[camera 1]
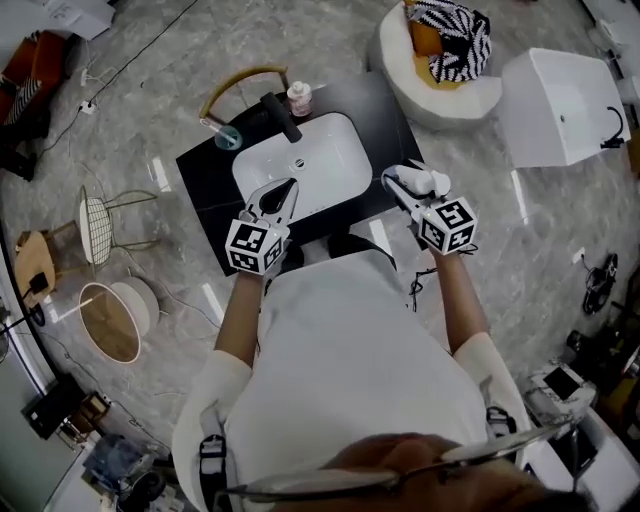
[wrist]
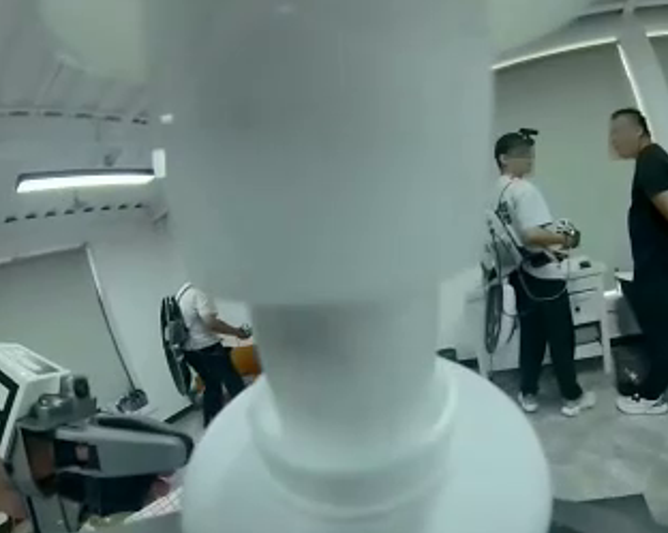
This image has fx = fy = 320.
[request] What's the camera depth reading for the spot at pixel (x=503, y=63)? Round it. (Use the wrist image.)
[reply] around 235 centimetres
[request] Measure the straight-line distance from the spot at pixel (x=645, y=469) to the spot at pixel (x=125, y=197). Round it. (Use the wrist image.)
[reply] around 525 centimetres
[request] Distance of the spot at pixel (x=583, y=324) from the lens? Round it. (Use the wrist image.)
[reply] around 180 centimetres
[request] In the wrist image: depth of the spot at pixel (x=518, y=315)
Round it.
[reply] around 167 centimetres
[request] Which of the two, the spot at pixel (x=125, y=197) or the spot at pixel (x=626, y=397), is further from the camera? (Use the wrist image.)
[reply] the spot at pixel (x=125, y=197)
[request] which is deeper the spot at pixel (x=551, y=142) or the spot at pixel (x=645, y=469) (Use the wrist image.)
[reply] the spot at pixel (x=551, y=142)
